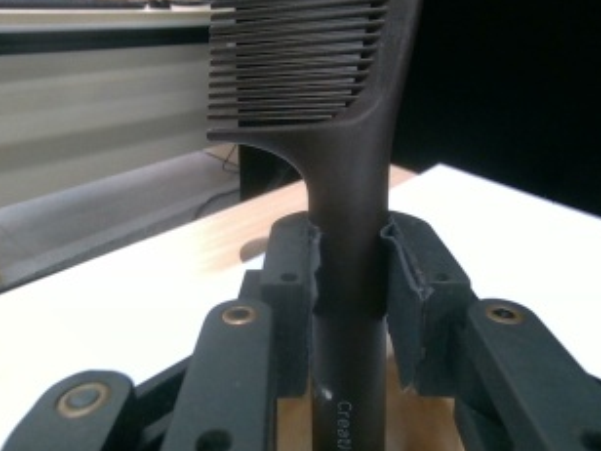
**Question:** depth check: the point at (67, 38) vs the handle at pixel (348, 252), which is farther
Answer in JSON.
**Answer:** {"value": "point at (67, 38)"}

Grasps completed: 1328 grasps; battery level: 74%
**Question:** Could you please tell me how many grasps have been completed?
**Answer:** 1328 grasps

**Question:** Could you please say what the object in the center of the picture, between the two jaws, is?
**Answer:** A dark comb

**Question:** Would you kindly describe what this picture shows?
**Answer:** A dark comb is held between the two jaws of a gripper above a white and wooden surface, with a grey panel on the left and a black area on the right.

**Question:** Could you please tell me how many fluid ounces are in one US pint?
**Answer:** 16 fluid ounces

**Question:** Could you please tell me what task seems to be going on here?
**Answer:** A robotic gripper seems to be holding a comb upright by its handle above a table.

